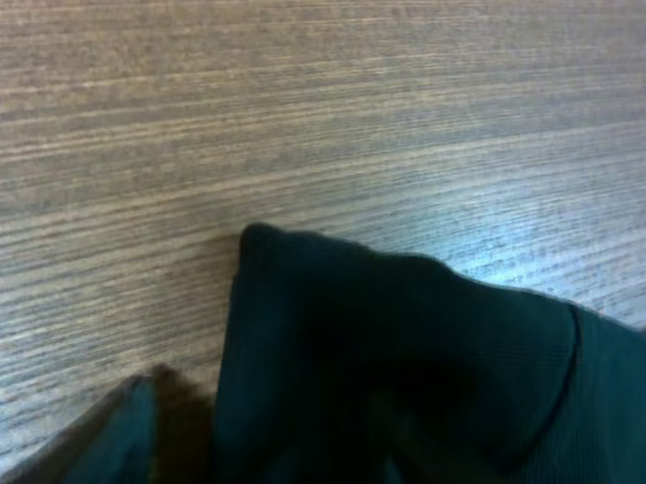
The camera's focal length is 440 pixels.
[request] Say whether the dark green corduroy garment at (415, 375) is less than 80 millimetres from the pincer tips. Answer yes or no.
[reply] Yes.
